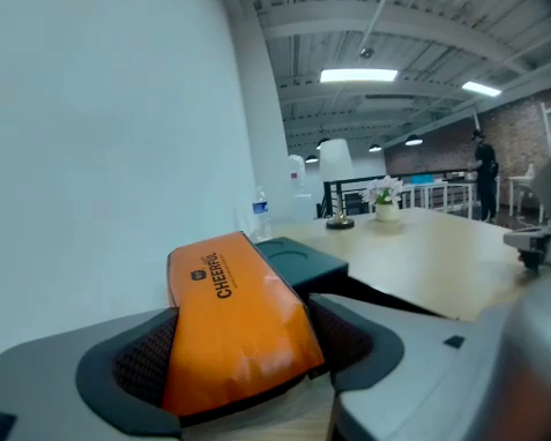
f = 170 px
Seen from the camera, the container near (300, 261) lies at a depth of 33 cm.
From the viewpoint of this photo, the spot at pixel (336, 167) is 70 cm away.
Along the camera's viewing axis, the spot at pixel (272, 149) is 121 cm out.
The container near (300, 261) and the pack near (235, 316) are 24 cm apart.
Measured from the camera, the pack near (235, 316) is 10 cm away.
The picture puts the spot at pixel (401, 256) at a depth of 42 cm.
